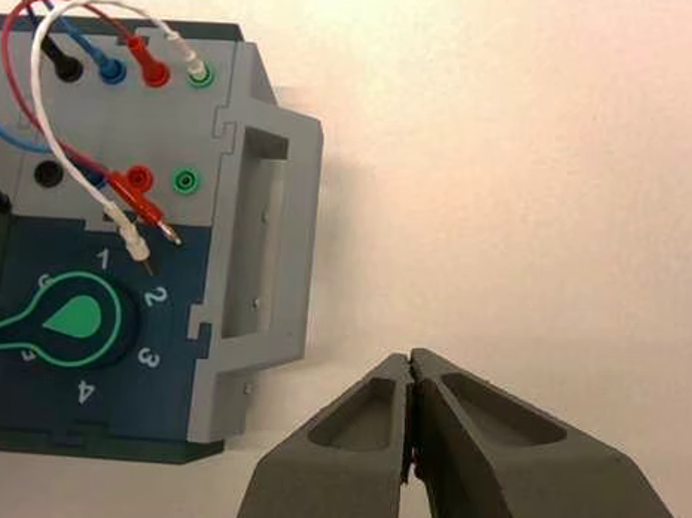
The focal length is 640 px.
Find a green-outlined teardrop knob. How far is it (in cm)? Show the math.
Location: (72, 326)
Edges: (3, 319), (134, 319)
Size in pixels = 134 - 3 = 131 px
True size: about 5.5 cm
Distance = focal length * true size / size in pixels = 640 * 5.5 / 131 = 26.9 cm
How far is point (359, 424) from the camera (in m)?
0.10
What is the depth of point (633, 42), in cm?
41.0
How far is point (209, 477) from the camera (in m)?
0.36
